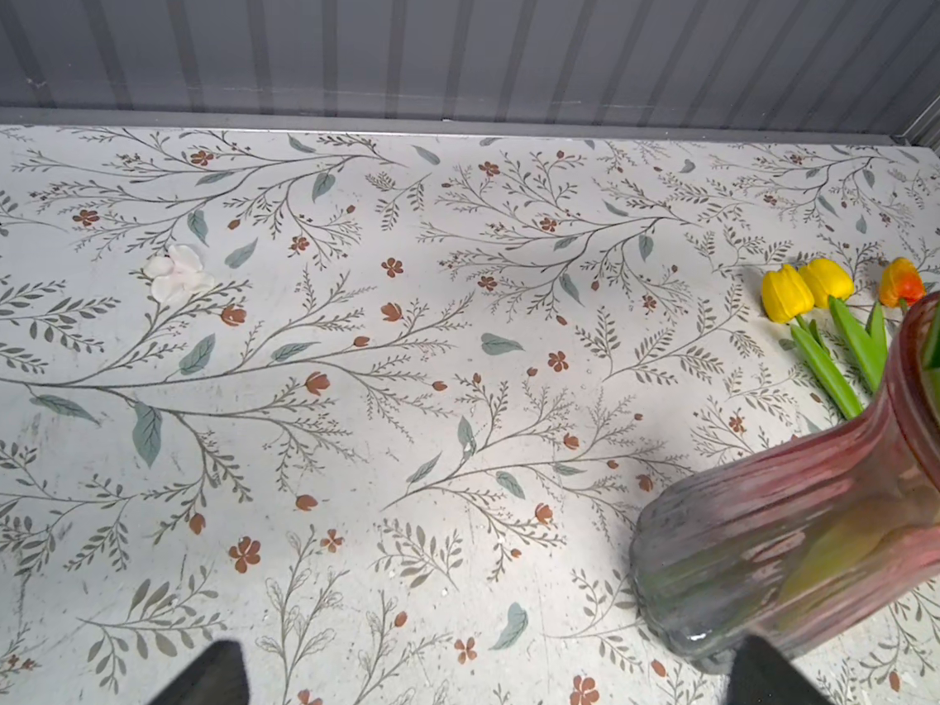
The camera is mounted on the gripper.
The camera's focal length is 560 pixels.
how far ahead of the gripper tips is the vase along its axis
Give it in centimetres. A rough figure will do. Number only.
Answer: 11
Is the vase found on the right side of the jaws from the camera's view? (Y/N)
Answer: Y
